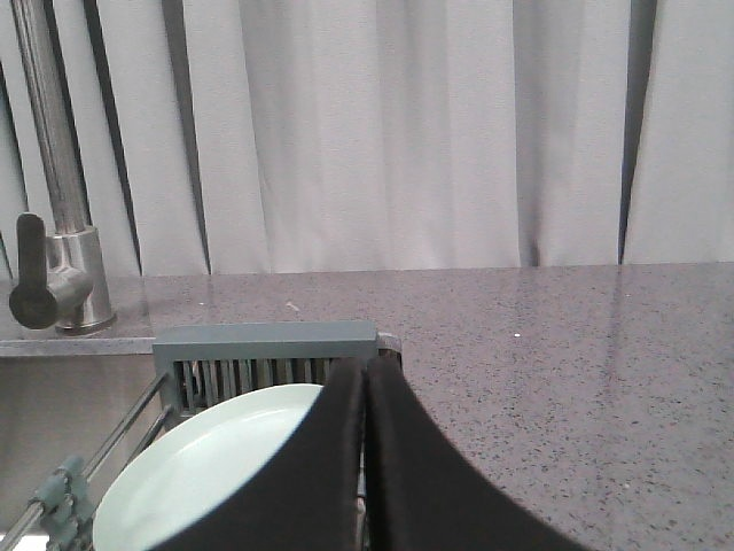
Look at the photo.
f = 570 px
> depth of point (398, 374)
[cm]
10.7 centimetres
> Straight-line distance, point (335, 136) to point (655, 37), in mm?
335 millimetres
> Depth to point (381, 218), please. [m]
0.628 metres
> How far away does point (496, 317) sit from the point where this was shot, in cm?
49.0 centimetres
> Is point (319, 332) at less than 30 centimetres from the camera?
No
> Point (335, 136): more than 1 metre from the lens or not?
No
